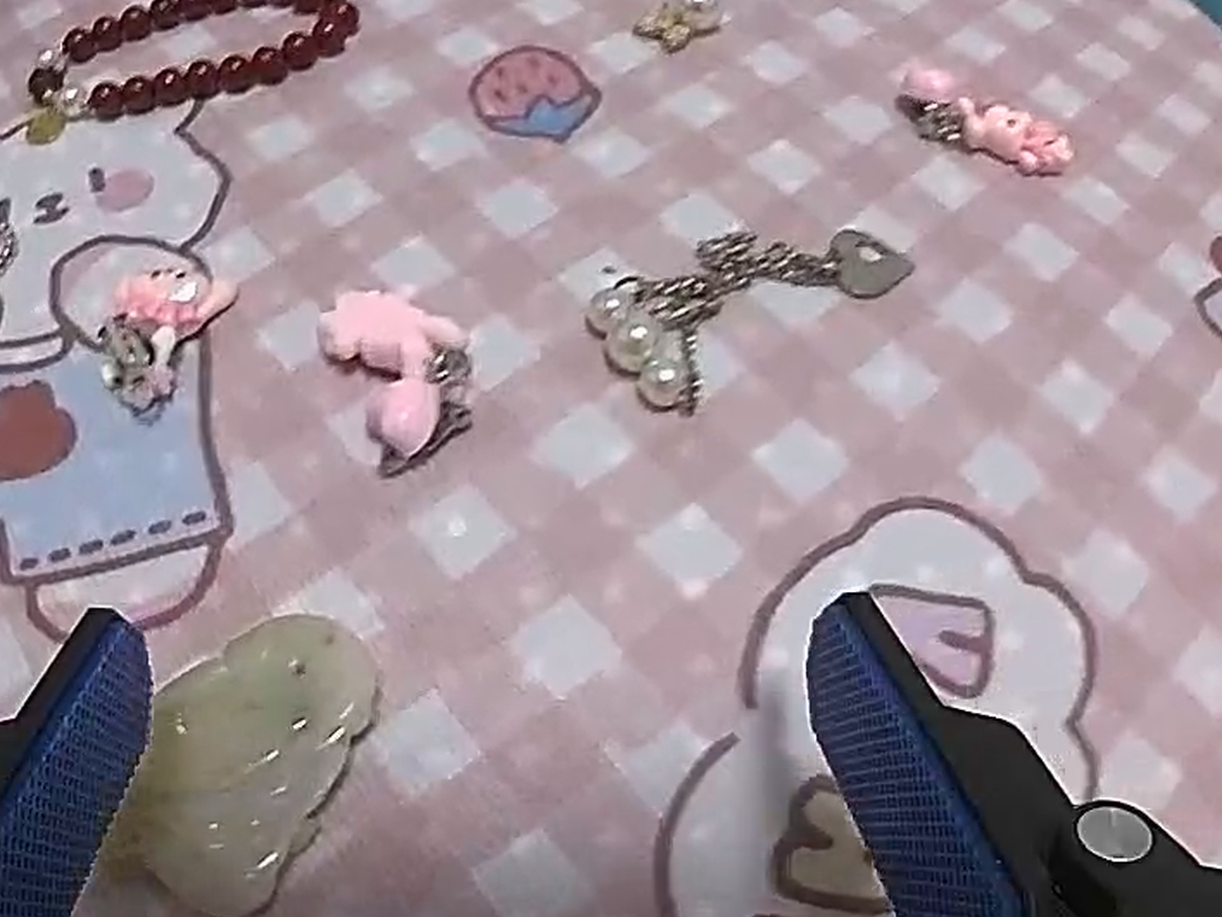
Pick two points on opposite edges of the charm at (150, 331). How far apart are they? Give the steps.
Real size ≈ 2.6 cm
Edge pixels: (112, 391), (192, 267)
Size in the image = √((192 - 112)² + (391 - 267)²) = 148 px
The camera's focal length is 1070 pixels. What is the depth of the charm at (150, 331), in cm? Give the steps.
Distance from the camera = focal length × real size / size in the image = 1070 × 2.6 / 148 = 18.8 cm
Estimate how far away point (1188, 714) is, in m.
0.124
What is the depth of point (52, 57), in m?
0.234
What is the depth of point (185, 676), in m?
0.137
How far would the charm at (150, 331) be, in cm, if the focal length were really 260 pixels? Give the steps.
Distance from the camera = focal length × real size / size in the image = 260 × 2.6 / 148 = 4.6 cm
